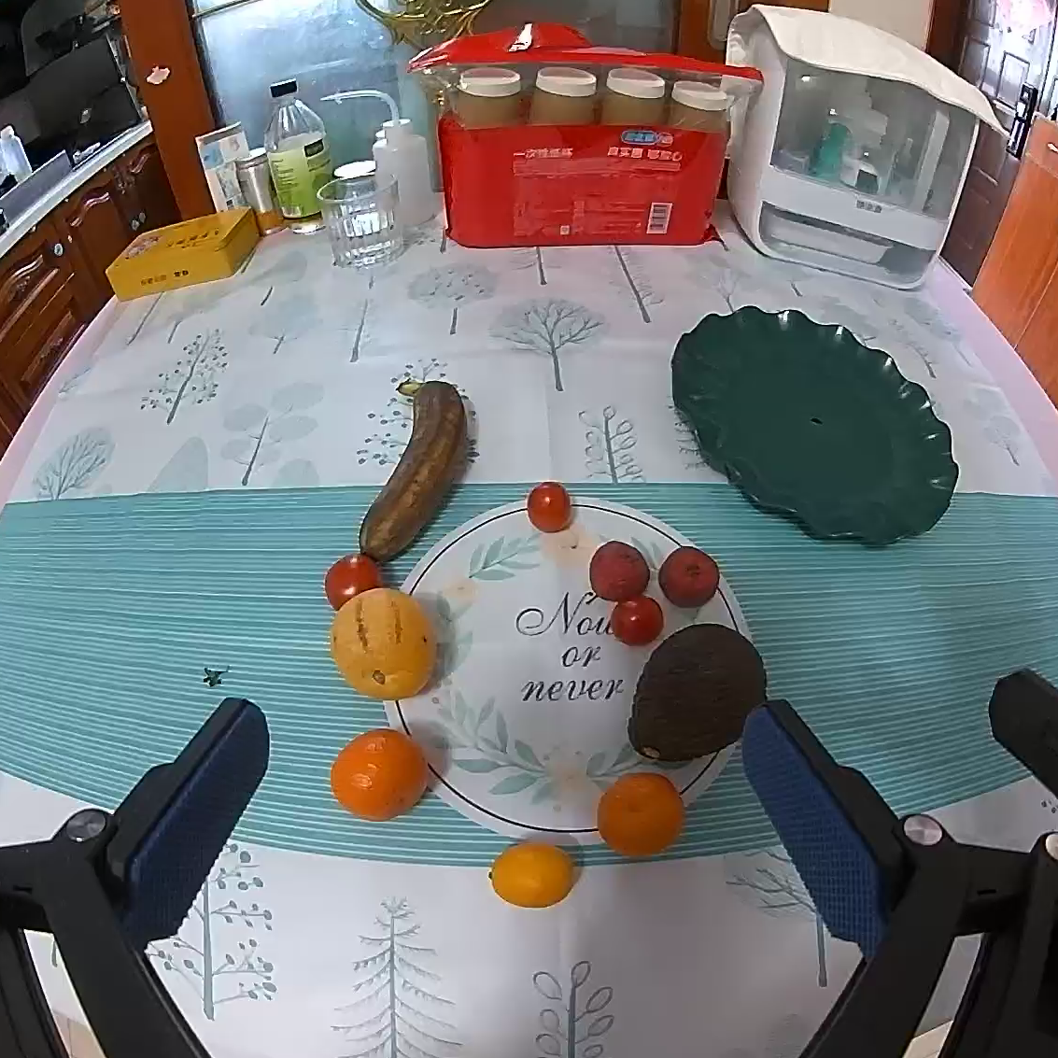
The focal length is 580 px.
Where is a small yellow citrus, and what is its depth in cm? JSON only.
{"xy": [532, 875], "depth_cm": 21.8}
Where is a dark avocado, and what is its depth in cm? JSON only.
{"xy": [698, 692], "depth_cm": 24.3}
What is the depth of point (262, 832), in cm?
25.2
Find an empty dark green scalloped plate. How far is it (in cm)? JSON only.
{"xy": [815, 425], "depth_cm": 38.3}
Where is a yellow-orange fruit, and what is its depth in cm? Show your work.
Position in the image: (382, 642)
Opposite edges: (360, 593), (406, 697)
Apparent size = √((406 - 360)² + (697 - 593)²) = 114 px
Actual size ≈ 5.5 cm
Depth = focal length × actual size / apparent size = 580 × 5.5 / 114 = 28.0 cm
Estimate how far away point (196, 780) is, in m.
0.08
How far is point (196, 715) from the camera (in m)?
0.29
